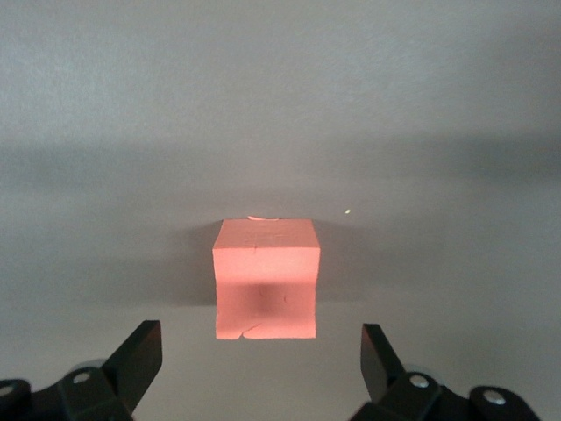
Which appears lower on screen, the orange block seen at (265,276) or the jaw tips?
In the picture, the jaw tips appear lower than the orange block seen at (265,276).
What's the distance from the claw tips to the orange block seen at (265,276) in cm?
The gap from the gripper tips to the orange block seen at (265,276) is around 3.9 cm.
